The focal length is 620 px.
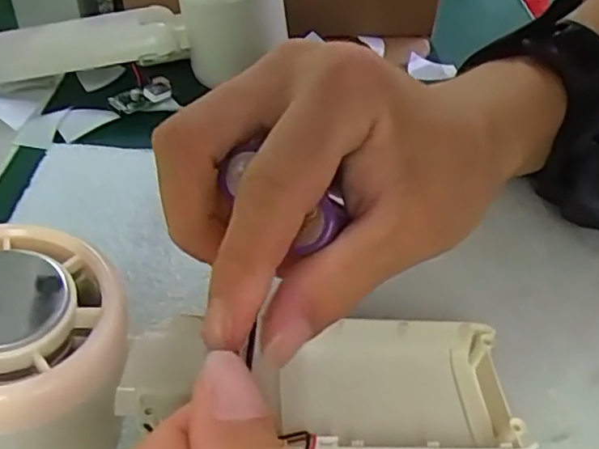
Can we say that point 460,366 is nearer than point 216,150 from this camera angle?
No

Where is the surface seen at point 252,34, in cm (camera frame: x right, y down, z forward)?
(-2.6, -10.3, 33.1)

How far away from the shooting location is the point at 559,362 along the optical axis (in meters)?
0.209

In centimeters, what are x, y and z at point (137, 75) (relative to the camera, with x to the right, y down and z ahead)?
(-8.8, -8.1, 33.0)

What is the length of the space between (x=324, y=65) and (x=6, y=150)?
8.15 inches

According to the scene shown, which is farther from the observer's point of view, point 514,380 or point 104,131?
point 104,131

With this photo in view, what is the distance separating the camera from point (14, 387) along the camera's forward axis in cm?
13.0

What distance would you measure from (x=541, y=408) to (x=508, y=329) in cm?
3.0

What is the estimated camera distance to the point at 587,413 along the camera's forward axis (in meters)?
0.195

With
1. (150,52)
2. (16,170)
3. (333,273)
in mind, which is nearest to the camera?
(333,273)

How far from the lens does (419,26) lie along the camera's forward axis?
39.2 cm

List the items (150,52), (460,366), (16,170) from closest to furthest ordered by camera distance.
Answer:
1. (460,366)
2. (16,170)
3. (150,52)

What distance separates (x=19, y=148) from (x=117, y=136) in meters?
0.048

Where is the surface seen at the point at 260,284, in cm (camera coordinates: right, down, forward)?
(-0.9, 1.4, 14.2)

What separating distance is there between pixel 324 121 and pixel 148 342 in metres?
0.077

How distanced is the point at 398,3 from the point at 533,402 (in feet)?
0.857

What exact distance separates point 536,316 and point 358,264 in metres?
0.096

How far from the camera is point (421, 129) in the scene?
165 mm

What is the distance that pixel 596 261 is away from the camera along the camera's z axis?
0.810 feet

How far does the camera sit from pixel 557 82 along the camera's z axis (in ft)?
0.795

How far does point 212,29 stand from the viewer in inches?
12.68

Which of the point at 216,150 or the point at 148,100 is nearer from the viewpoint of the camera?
the point at 216,150

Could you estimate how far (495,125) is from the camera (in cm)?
20.7
